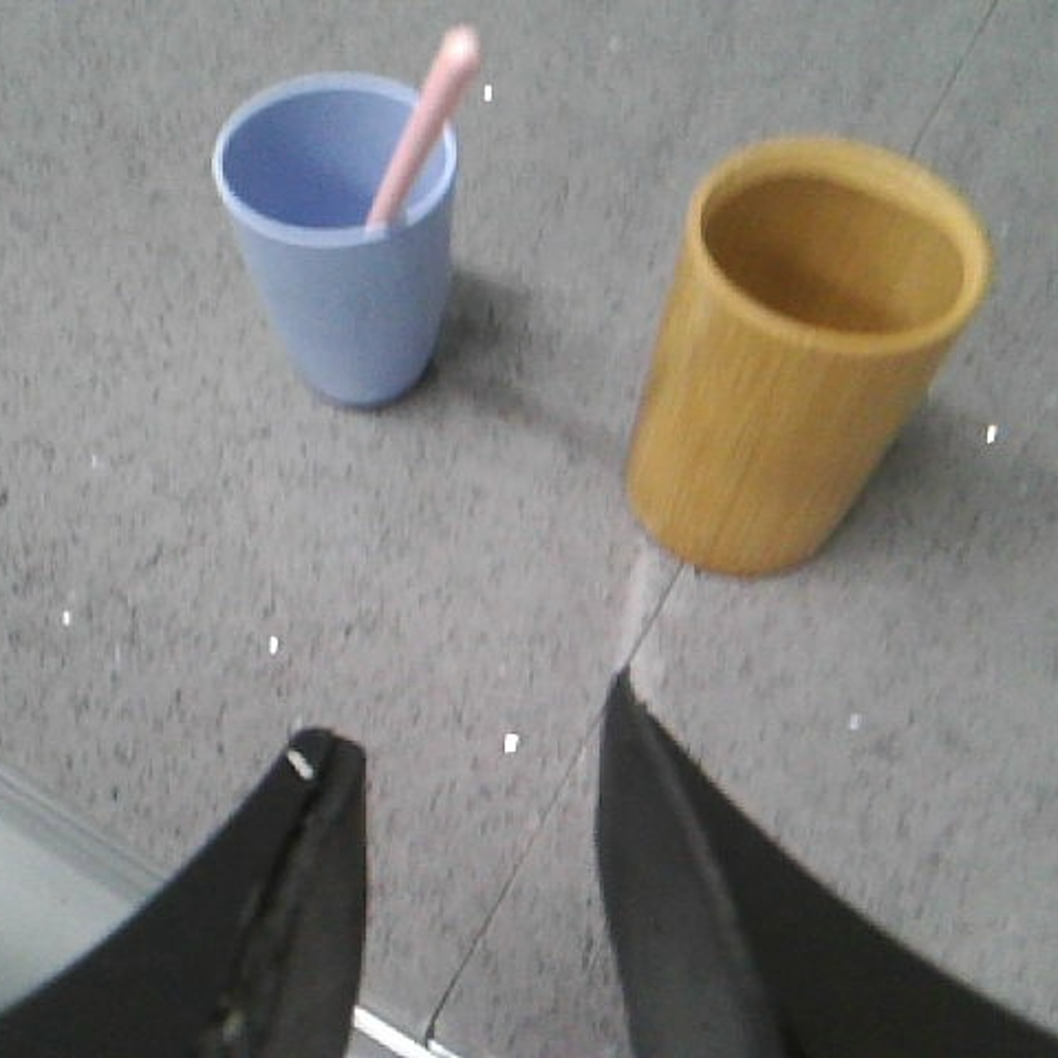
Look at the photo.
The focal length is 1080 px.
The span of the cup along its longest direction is 11.4 cm.
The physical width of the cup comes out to 7.0 cm.
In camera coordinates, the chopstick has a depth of 27.7 cm.
